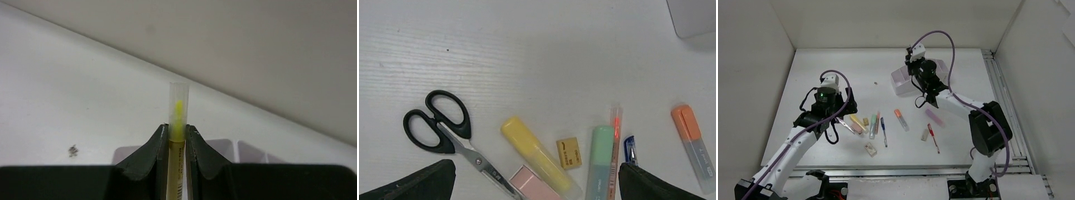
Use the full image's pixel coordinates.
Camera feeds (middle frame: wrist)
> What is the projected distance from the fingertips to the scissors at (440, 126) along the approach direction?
Something like 4.1 in.
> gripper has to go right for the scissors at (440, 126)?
no
